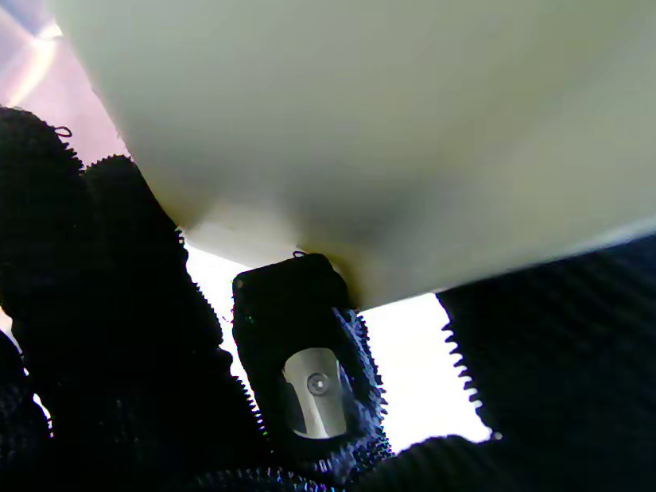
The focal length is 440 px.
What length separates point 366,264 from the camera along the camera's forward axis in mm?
82

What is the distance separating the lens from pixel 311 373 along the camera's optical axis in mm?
80

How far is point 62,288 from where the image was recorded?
0.08 metres

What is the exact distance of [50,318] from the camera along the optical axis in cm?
7.5

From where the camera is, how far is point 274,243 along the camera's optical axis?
92 mm

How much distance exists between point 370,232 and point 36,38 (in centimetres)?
67.8

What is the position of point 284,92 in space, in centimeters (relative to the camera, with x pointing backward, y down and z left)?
(-6.5, -2.3, 0.7)

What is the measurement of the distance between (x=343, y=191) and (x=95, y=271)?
0.165 feet

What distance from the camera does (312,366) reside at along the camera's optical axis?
8.0cm

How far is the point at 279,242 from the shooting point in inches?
3.61

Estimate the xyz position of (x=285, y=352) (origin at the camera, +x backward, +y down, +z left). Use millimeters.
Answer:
(-80, 20, 8)

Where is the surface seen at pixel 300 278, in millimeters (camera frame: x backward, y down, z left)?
(-82, 6, 5)

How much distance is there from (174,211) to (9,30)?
639 mm

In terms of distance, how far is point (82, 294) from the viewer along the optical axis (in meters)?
0.08

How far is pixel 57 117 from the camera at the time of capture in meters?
0.56

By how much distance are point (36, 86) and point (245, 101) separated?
649 mm
